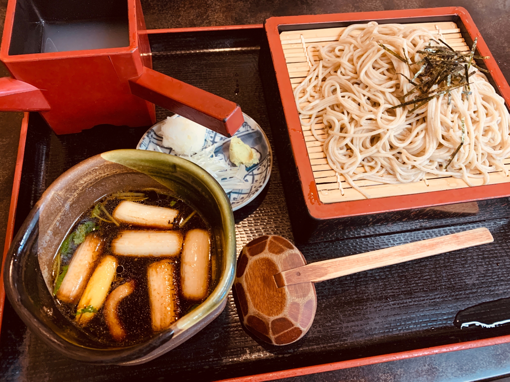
the surface at <110, 197> → the wooden ladle near <293, 279> length	0.132 m.
the wooden handle of ladle near <383, 257> camera depth	0.285 m.
distance camera to the surface at <236, 313>	0.289 m.
the dipping bowl vs the wooden ladle near <293, 279> nearer	The dipping bowl.
farther target (the green glazed bowl rim near <183, 324>, the small ceramic plate)	The small ceramic plate.
the dipping bowl near <61, 222> distance from the wooden handle of ladle near <383, 257>	0.213 m.
farthest of the surface at <110, 197> and the surface at <199, 64>	The surface at <199, 64>.
estimated 3D distance, the surface at <199, 64> to the green glazed bowl rim near <183, 324>	0.274 m.
